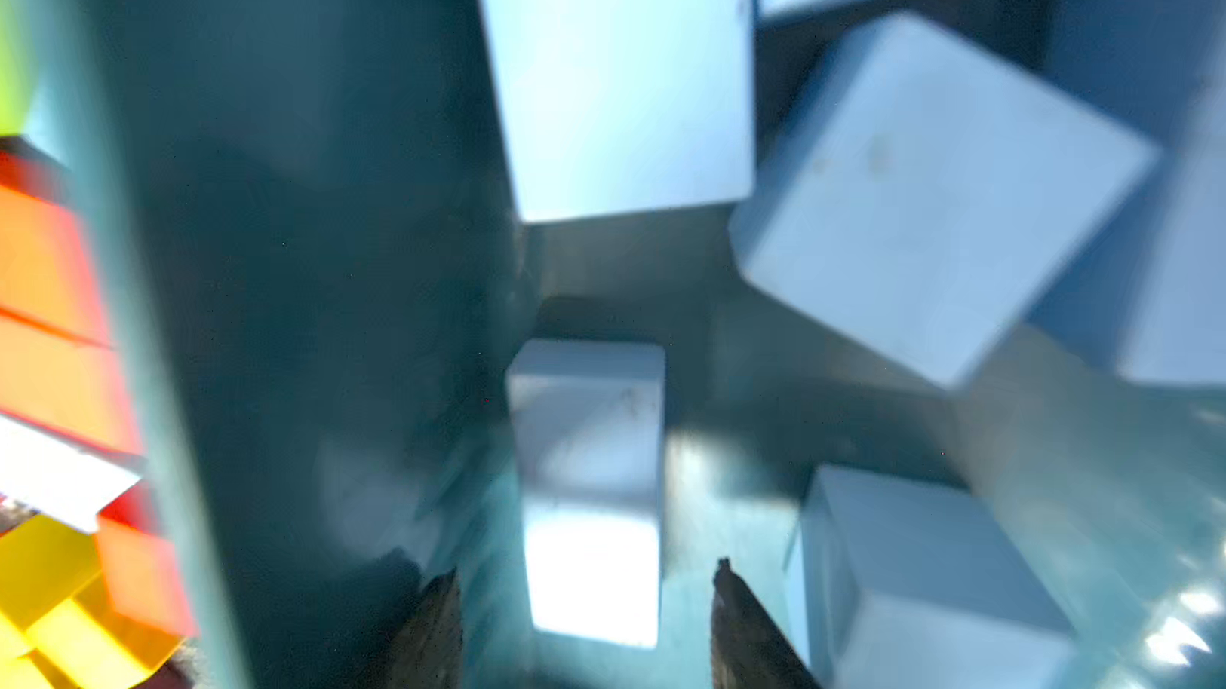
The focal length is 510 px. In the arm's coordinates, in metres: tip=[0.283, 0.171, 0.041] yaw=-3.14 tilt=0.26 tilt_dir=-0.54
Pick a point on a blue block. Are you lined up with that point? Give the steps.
Blue block: pixel (592, 487)
Spot straight below the gripper: (589, 565)
Gap right in the picture ≈ 0.001 m
Gap up in the picture ≈ 0.018 m
Picture right, in the arm's axes = (cos(yaw), sin(yaw)) = (cos(-3.14), sin(-3.14)) = (-1.000, -0.002)
Picture up, in the arm's axes = (-sin(yaw), cos(yaw)) = (0.002, -1.000)
Move = gap right × picture right + gap up × picture up = 0.001 × (-1.000, -0.002) + 0.018 × (0.002, -1.000) = (-0.001, -0.018) m
New position = tip + move = (0.283, 0.171) + (-0.001, -0.018) = (0.282, 0.153) m
Distance to move = √((-0.001)² + (-0.018)²) = 0.018 m
Lined up (within 0.02 m)? 0.018 < 0.02, so yes
